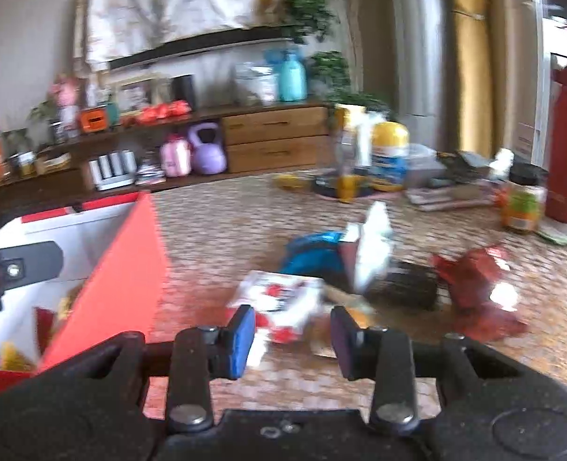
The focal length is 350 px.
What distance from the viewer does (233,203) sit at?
1.887 ft

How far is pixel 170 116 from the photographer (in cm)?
168.4

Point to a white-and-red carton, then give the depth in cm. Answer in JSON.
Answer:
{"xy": [367, 247], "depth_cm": 32.2}

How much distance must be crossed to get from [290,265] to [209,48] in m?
1.65

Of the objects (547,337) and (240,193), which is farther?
(240,193)

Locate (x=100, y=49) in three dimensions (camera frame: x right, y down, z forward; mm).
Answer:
(-993, -971, 1516)

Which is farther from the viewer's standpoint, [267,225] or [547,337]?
[267,225]

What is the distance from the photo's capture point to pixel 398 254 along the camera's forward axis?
39.5 centimetres

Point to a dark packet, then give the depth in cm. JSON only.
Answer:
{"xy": [412, 285], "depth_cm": 30.4}

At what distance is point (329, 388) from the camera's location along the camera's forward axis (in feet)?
0.80

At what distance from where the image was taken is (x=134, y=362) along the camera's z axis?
2.97 inches

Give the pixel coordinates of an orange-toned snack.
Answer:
(355, 317)

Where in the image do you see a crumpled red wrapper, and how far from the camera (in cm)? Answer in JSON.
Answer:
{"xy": [475, 283], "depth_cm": 25.1}

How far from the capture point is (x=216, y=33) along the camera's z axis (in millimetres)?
1584

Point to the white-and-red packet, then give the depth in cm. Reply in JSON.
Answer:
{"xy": [285, 302], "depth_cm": 30.1}

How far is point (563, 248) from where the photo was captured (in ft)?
1.14

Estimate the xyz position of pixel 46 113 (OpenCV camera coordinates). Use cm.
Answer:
(-141.3, -69.4, 165.3)

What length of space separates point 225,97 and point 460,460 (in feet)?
6.46

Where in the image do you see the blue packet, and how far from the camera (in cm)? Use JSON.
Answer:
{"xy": [315, 251], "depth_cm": 36.2}

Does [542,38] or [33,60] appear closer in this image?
[542,38]

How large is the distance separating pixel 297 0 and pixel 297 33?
18.6 centimetres

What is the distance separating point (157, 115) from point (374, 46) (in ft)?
3.81

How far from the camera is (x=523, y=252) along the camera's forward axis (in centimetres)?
35.8
